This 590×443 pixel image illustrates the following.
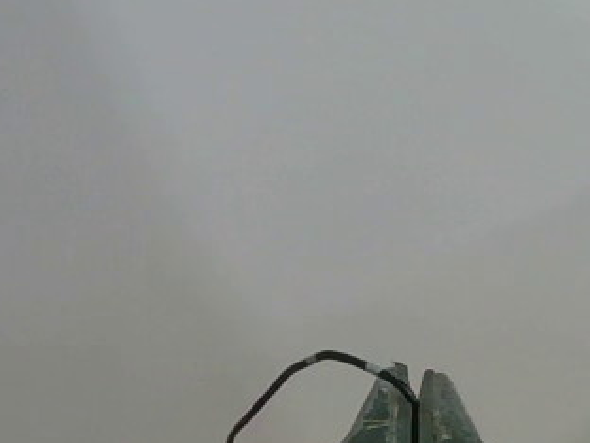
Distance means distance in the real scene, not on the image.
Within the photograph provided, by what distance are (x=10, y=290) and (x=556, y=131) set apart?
0.981 feet

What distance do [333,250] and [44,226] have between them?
0.471 ft

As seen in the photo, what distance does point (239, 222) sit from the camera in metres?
0.411

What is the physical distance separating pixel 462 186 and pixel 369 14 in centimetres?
11.5

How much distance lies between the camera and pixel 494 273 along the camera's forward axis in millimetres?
492

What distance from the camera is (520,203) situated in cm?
47.6

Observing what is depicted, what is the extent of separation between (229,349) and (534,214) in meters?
0.197

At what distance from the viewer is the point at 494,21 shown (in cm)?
41.7

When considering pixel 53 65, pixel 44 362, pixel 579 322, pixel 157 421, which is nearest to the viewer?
pixel 53 65

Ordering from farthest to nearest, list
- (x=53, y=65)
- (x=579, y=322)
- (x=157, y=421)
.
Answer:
(x=579, y=322) > (x=157, y=421) > (x=53, y=65)

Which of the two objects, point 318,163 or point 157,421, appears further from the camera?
point 157,421

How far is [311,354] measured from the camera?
0.464 meters

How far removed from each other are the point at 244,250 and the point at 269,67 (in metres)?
0.093

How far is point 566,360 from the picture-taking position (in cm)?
55.3

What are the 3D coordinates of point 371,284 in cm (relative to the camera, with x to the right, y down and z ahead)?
(4.4, 3.6, 46.0)

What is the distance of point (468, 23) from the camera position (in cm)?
41.2

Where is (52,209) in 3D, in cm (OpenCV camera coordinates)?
(-10.3, -0.4, 37.6)

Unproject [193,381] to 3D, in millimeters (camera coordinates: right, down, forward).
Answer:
(-52, 85, 442)

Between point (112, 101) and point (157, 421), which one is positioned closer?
point (112, 101)

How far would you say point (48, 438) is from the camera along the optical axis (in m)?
0.424

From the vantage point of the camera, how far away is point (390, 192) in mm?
437

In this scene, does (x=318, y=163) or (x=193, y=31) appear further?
(x=318, y=163)
